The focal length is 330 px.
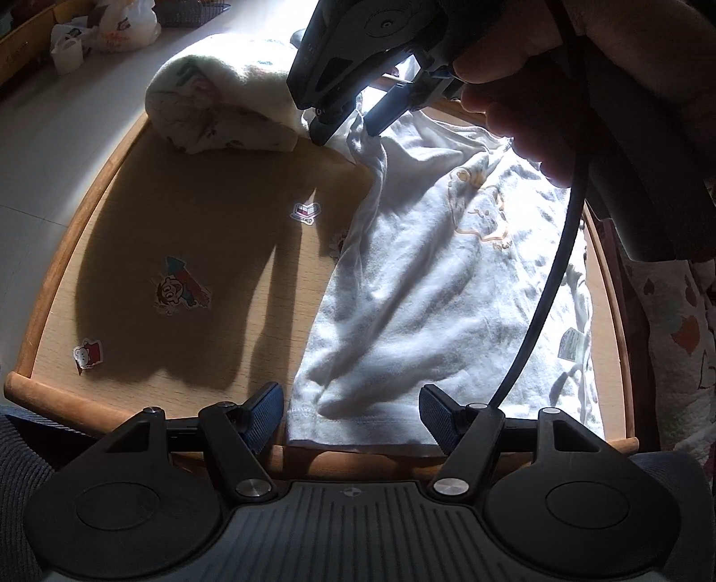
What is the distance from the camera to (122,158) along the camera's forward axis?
18.7 cm

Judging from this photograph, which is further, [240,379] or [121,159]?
[121,159]

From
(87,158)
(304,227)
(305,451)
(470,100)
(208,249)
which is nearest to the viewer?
(470,100)

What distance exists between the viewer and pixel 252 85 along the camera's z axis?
0.16m

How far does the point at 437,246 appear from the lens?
0.762 feet

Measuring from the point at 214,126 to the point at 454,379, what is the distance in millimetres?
236

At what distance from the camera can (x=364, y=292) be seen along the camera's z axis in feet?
0.66

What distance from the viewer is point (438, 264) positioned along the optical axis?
22.7cm

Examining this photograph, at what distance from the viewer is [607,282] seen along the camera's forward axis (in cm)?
28.8

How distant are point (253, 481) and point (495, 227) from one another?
26.6 cm

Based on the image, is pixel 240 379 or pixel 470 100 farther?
pixel 240 379

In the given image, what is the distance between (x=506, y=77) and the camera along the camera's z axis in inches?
3.54

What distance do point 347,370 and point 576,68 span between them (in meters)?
0.17

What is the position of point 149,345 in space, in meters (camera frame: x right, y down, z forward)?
(-0.108, 0.019, 0.155)

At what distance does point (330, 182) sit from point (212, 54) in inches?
4.98

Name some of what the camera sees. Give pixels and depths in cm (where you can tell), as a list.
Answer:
- wooden table (187, 224): 18.7 cm
- white T-shirt (430, 287): 21.5 cm
- cable (556, 271)

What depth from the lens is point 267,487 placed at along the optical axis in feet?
0.19

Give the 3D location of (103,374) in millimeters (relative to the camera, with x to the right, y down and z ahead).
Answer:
(-134, 34, 141)
